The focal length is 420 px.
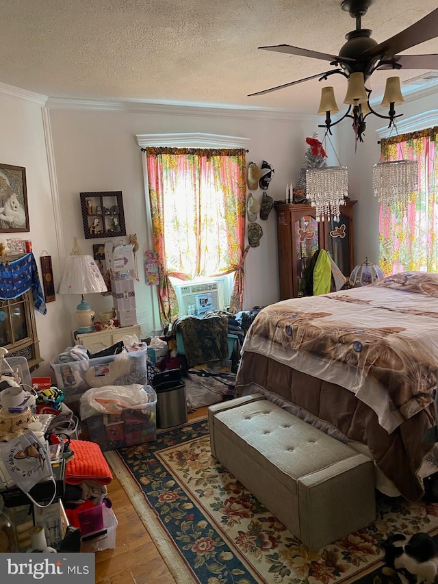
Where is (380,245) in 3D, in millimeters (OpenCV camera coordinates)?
(1834, -527, 4730)

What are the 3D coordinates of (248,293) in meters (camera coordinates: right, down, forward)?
(0.34, 0.02, 4.77)

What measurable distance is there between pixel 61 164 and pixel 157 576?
323 cm

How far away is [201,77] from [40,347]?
100 inches

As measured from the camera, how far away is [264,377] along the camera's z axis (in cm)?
304

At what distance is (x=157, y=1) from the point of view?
206 centimetres

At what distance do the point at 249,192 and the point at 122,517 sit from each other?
344cm

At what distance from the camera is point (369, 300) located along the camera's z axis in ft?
11.1

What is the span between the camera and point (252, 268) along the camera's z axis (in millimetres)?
4777

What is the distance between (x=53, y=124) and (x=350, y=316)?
2954 millimetres

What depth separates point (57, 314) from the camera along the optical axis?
12.2 feet

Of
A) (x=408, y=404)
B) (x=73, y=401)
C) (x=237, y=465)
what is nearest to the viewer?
(x=408, y=404)

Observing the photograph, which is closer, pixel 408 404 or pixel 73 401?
pixel 408 404

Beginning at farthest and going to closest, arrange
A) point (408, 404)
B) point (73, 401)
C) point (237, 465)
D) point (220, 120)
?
point (220, 120) → point (73, 401) → point (237, 465) → point (408, 404)

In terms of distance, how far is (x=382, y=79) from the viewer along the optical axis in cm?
367

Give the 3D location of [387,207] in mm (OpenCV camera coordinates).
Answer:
(1849, -926, 4594)

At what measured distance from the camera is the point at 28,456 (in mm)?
1529

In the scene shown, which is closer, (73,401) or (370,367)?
(370,367)

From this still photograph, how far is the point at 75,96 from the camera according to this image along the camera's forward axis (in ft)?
11.7

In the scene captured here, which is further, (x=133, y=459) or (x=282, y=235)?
(x=282, y=235)

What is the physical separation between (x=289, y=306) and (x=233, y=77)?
1.86m

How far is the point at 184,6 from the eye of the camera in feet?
6.95

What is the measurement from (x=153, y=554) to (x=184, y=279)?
2725 millimetres
